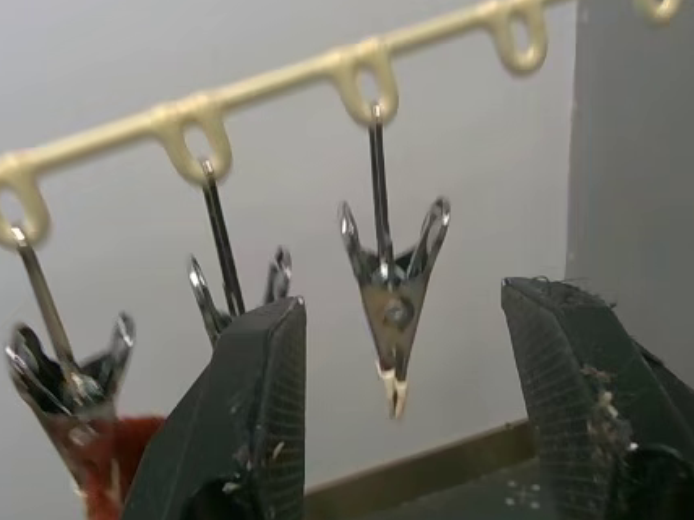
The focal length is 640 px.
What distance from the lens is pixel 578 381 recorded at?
0.073 meters

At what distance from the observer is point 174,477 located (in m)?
0.066

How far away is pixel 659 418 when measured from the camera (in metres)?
0.066

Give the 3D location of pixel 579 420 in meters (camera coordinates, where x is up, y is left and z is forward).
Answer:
(-0.018, -0.027, 0.073)

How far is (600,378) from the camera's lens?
0.071 metres

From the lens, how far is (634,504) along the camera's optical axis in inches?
2.61

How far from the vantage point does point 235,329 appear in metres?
0.086

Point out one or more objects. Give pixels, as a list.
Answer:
- dangling silver clip (393,292)

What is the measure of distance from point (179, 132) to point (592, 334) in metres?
0.146

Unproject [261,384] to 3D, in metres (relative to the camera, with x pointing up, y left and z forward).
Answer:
(-0.015, 0.010, 0.076)

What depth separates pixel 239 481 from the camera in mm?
65

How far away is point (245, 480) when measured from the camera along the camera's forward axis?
6.6cm
